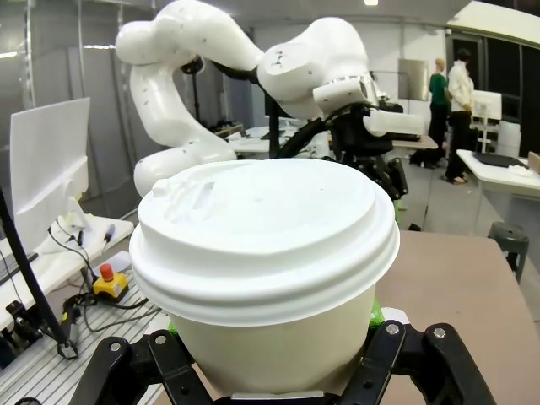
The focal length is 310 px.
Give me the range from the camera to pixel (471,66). 4.67 m.
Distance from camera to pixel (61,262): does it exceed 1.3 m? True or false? False.
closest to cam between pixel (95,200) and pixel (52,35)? Pixel (52,35).
